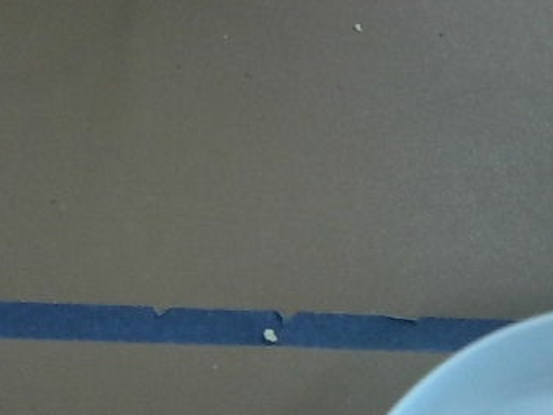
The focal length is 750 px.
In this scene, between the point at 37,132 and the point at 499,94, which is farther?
the point at 499,94

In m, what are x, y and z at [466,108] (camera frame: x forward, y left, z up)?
(0.240, -0.060, 0.031)

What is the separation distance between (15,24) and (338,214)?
0.113 metres

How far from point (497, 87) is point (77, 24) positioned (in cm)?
13.4

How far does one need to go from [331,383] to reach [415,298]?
3.5 centimetres

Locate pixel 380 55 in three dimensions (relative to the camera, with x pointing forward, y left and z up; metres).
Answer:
(0.245, -0.033, 0.049)

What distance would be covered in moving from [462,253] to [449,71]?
6.5cm

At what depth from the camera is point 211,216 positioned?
20.7 centimetres

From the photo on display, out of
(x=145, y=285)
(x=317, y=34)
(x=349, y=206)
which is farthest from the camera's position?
(x=317, y=34)

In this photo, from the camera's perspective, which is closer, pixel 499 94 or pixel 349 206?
pixel 349 206

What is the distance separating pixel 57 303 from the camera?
0.187m

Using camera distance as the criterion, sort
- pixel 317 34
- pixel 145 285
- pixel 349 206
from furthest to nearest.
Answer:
pixel 317 34 → pixel 349 206 → pixel 145 285

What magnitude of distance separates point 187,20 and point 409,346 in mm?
122

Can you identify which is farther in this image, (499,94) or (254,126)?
(499,94)

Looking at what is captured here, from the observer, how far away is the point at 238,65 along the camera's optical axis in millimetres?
233

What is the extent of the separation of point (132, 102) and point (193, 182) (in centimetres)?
3.2

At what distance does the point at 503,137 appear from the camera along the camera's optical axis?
0.237 meters

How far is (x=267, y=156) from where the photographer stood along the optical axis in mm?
219

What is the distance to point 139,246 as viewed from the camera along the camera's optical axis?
19.9 cm

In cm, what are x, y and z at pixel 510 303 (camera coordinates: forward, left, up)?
(20.9, -6.5, -2.7)

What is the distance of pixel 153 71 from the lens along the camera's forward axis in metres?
0.227

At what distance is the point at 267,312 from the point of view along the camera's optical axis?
19.5 cm

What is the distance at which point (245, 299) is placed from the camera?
0.644ft
